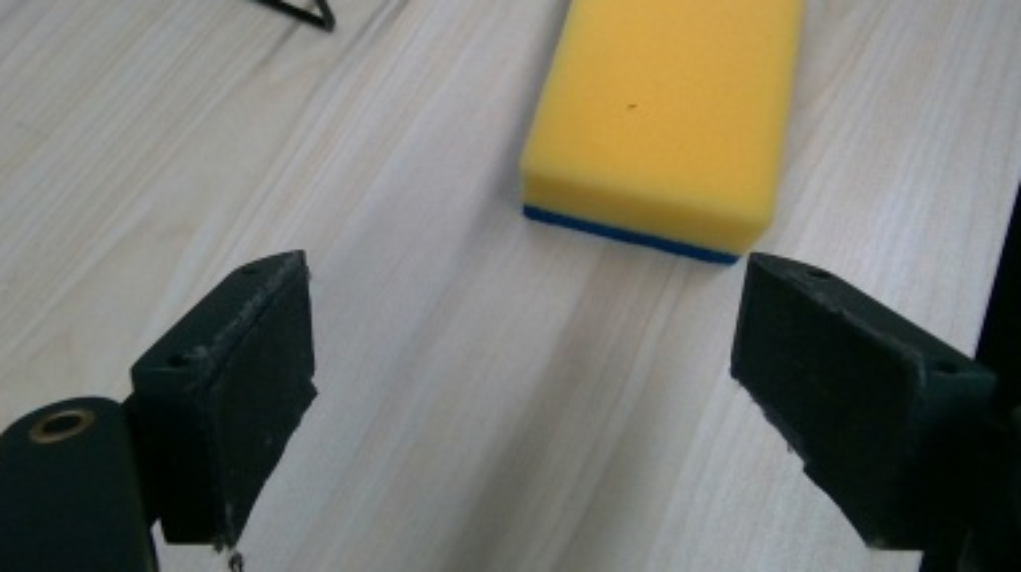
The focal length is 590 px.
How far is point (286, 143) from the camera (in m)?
0.217
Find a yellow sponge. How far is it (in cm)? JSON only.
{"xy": [651, 151], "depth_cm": 16.2}
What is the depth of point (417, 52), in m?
0.227
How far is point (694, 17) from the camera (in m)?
0.178
